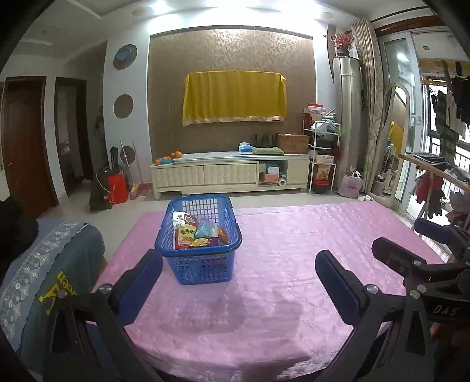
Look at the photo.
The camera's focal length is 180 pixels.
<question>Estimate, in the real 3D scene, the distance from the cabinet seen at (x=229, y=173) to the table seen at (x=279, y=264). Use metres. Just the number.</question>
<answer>1.47</answer>
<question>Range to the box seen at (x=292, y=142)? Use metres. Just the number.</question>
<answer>1.83</answer>
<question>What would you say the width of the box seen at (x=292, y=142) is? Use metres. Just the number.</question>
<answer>0.21</answer>
